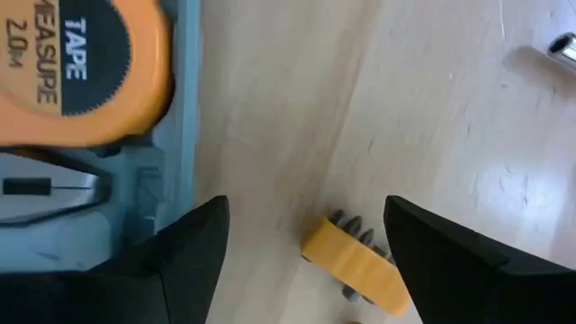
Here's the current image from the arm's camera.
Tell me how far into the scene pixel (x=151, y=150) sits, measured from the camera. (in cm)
Around 9.8 centimeters.
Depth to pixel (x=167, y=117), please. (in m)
I'd estimate 0.093 meters.
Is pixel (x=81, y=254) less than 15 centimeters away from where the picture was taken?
Yep.
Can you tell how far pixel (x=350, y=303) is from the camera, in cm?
It's about 13.0 centimeters away.
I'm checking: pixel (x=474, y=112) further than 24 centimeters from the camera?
Nope.
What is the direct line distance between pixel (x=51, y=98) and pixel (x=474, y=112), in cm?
It's about 15.5 centimeters.
